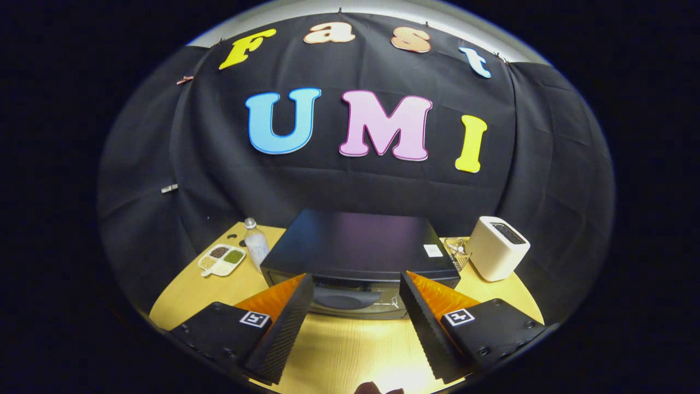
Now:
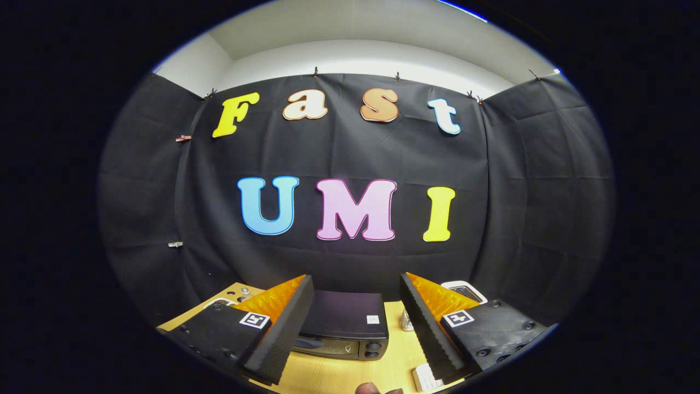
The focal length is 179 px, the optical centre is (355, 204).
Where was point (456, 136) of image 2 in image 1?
[487, 79]
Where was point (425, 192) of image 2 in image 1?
[459, 117]
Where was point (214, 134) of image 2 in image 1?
[221, 66]
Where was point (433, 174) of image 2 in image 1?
[467, 104]
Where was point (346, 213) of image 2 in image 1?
[376, 126]
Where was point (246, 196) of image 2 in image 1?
[255, 114]
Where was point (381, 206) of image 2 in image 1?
[415, 122]
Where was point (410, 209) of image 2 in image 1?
[444, 132]
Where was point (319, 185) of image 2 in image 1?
[346, 95]
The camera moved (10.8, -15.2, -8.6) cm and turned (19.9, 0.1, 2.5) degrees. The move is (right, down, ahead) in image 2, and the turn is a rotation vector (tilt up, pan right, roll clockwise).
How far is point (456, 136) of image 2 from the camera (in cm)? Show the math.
Same point in image 1: (487, 79)
Lens distortion: too large to triangulate
Depth by eye ≈ 82.1 cm
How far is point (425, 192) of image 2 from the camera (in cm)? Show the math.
Same point in image 1: (459, 117)
Lens distortion: too large to triangulate
Depth by eye ≈ 80.0 cm
